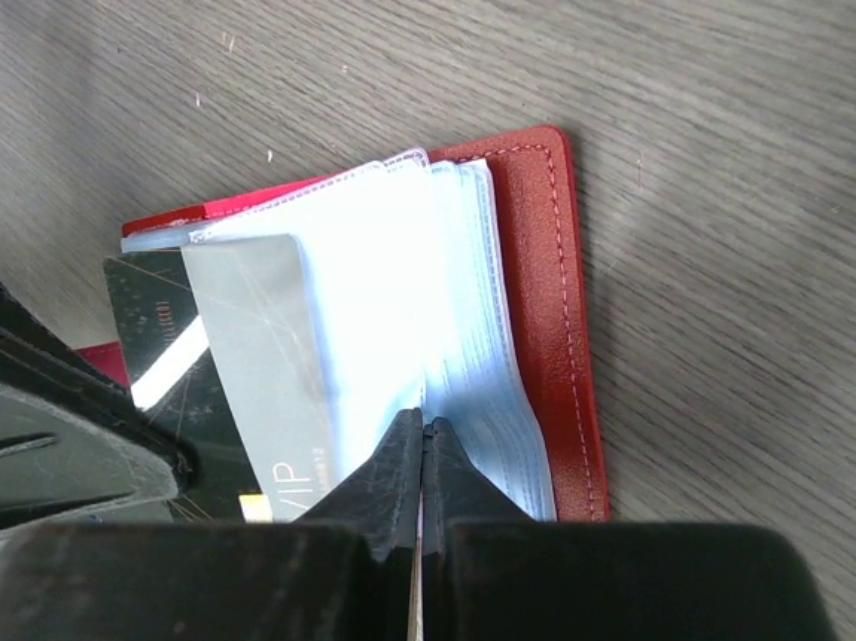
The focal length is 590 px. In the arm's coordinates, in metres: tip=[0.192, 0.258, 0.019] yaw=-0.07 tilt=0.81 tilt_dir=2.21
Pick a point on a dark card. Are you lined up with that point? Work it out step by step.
Dark card: at (149, 320)
Where the gripper would land if lowered straight down: (441, 416)
Offset right in the picture ~ -0.060 m
Offset up in the picture ~ 0.026 m
Picture right, in the arm's axes = (cos(yaw), sin(yaw)) = (cos(-0.07), sin(-0.07)) = (0.998, -0.070)
Picture up, in the arm's axes = (-sin(yaw), cos(yaw)) = (0.070, 0.998)
Move = offset right * picture right + offset up * picture up = -0.060 * (0.998, -0.070) + 0.026 * (0.070, 0.998) = (-0.058, 0.030) m
Goal = tip + move = (0.192, 0.258) + (-0.058, 0.030) = (0.134, 0.288) m
Length of the move = sqrt((-0.058)**2 + 0.030**2) = 0.065 m
Lined up (within 0.02 m)? 0.065 >= 0.02, so no
